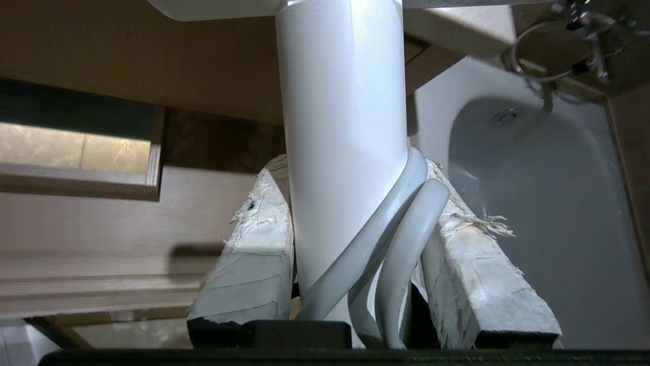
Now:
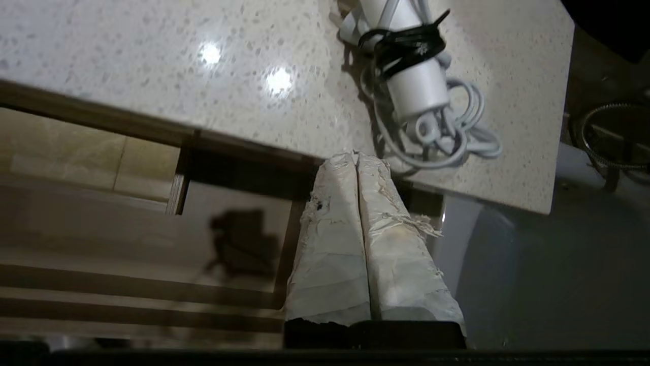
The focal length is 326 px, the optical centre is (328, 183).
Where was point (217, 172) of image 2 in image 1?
[192, 154]
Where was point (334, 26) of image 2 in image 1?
out of view
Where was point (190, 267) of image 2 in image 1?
[177, 252]
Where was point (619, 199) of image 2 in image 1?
[557, 117]
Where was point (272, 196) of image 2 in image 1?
[251, 174]
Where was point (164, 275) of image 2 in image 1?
[149, 264]
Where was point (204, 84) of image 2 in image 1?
out of view
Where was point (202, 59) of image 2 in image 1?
out of view
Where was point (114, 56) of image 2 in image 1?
out of view
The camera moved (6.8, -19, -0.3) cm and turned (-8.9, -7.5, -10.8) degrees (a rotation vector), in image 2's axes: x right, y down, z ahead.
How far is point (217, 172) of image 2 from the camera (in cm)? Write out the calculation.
In image 1: (192, 154)
Lens distortion: small
Without the rotation = (192, 154) rotated by (8.9, 7.5, 10.8) degrees = (249, 83)
Shift in y = 83 - 172 = -89 px
Pixels from centre = 83 - 183 = -100 px
Depth = (focal length × move down - pixels from centre × move ahead) / shift = (326 × (-19) - (-100) × (-0.3)) / (-89) = (-6194 - 30) / (-89) = -6224 / (-89) = 69.9 cm
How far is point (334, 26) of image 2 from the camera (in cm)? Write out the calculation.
In image 1: out of view, so can't triangulate
Estimated depth ≈ 21.5 cm
